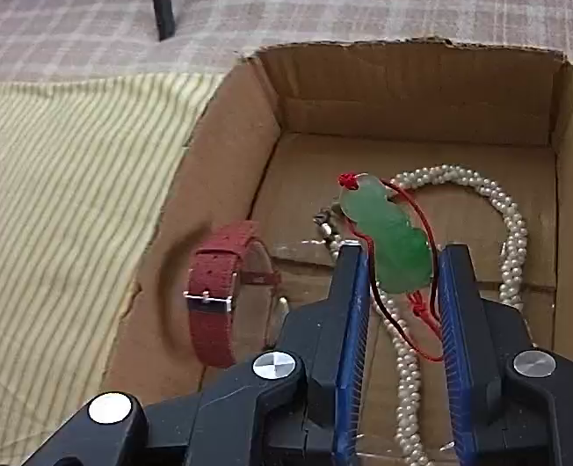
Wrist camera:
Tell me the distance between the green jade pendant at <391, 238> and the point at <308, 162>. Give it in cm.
16.7cm
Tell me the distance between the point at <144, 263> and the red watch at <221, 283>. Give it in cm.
3.5cm
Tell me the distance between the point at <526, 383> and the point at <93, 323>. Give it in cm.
25.5cm
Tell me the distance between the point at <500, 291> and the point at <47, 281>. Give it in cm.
25.3cm
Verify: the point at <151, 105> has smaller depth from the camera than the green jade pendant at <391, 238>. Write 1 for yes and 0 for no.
0
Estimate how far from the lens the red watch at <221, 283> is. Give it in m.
0.206m
